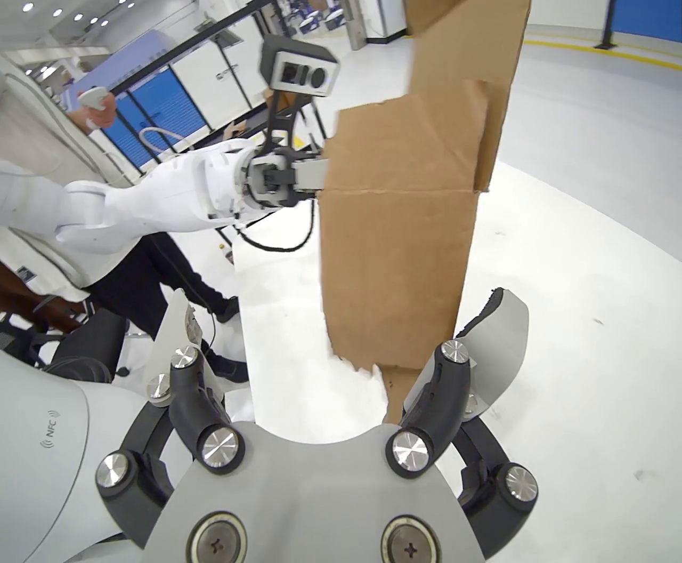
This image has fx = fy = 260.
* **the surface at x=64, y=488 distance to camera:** 23.3 cm
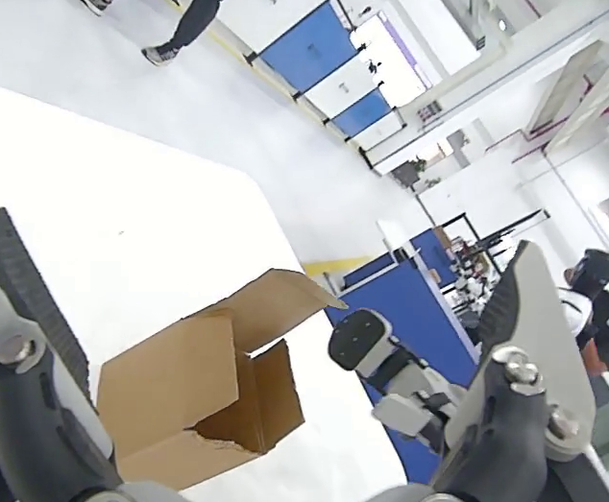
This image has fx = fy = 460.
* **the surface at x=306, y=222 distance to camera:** 341.8 cm
